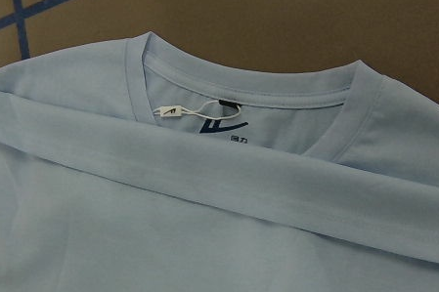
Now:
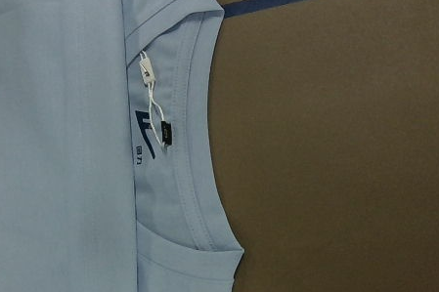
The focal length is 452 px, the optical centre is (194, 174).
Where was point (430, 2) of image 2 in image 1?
out of view
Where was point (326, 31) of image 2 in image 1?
out of view
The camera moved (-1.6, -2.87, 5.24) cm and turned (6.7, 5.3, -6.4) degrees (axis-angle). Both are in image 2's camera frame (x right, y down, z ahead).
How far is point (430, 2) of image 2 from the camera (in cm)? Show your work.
In image 1: out of view, so can't triangulate
Depth ≈ 26.7 cm
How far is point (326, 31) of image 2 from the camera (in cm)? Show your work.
In image 1: out of view, so can't triangulate
Depth ≈ 28.2 cm
